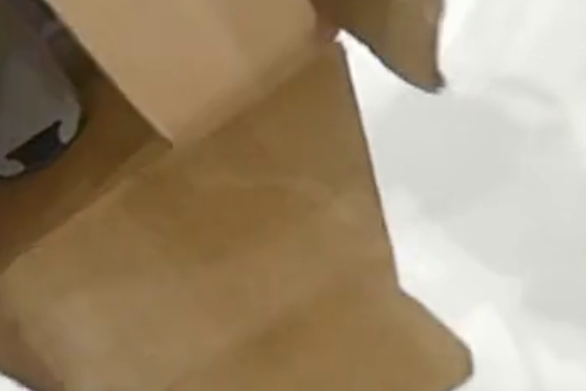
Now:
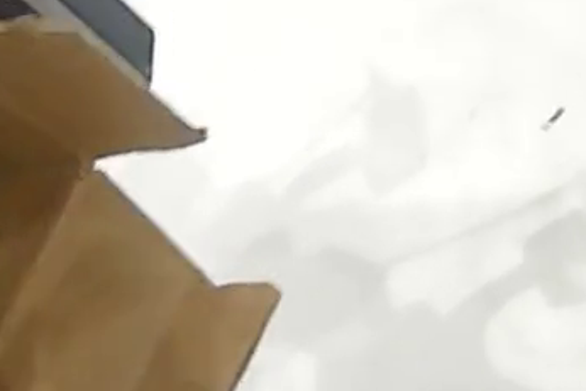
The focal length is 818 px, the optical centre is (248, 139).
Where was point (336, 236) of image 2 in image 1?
[488, 134]
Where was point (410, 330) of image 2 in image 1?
[565, 236]
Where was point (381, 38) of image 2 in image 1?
out of view
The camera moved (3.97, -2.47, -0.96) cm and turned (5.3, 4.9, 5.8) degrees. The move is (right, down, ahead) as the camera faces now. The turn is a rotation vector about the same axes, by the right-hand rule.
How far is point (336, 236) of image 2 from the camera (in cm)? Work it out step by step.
Match in image 1: (488, 134)
Lens distortion: small
Corrected for the turn = (488, 134) rotated by (-5.3, -4.9, -5.8) degrees = (416, 189)
Shift in x = 416 - 336 = 80 px
Pixels from centre = 416 - 248 = 168 px
Depth = (focal length * move right - pixels from centre * move ahead) / shift = (818 * 3.97 - 168 * (-0.96)) / 80 = (3247.46 - (-161.28)) / 80 = 3408.74 / 80 = 42.6 cm
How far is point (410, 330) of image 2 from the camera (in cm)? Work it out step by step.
Match in image 1: (565, 236)
Lens distortion: small
Corrected for the turn = (565, 236) rotated by (-5.3, -4.9, -5.8) degrees = (502, 281)
Shift in x = 502 - 410 = 92 px
Pixels from centre = 502 - 248 = 254 px
Depth = (focal length * move right - pixels from centre * move ahead) / shift = (818 * 3.97 - 254 * (-0.96)) / 92 = (3247.46 - (-243.84)) / 92 = 3491.3 / 92 = 37.9 cm
